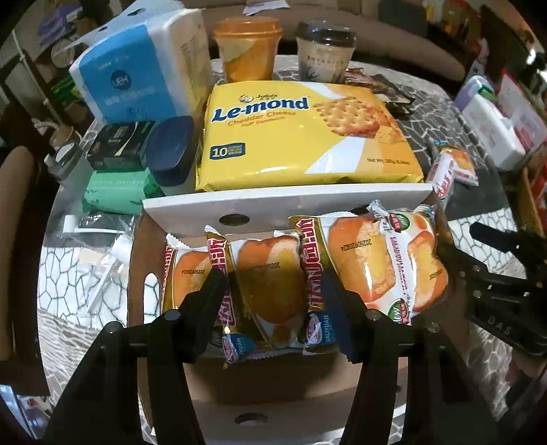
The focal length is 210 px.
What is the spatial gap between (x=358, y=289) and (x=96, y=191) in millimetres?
256

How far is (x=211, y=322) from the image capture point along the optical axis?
0.271ft

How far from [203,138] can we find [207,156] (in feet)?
0.080

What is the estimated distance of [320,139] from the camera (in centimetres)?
17.0

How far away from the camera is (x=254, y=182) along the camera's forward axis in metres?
0.157

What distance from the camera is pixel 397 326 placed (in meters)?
0.065

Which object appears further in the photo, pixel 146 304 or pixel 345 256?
pixel 146 304

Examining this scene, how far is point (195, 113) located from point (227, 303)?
17.7 cm

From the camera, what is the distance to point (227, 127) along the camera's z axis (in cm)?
17.5

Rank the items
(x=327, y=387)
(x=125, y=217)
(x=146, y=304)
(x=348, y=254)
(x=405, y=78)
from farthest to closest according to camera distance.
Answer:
(x=405, y=78) → (x=125, y=217) → (x=146, y=304) → (x=327, y=387) → (x=348, y=254)

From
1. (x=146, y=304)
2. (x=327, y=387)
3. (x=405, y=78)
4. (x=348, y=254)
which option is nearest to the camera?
(x=348, y=254)

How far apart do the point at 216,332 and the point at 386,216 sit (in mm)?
136

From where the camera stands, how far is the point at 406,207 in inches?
6.92

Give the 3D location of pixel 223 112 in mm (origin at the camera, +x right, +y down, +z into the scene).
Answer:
(-48, -106, 184)

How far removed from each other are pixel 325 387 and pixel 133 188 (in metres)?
0.253

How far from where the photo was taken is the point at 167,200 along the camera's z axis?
140 millimetres

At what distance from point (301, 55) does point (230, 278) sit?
25.9cm

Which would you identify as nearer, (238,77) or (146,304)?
(146,304)

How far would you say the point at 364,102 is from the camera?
197 mm

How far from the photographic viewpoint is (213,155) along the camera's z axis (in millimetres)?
164

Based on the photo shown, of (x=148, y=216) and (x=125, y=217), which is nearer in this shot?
(x=148, y=216)

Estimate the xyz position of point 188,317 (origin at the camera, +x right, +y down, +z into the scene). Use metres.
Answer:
(-0.033, 0.037, 0.073)

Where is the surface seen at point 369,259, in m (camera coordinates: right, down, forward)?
(0.058, 0.022, 0.118)
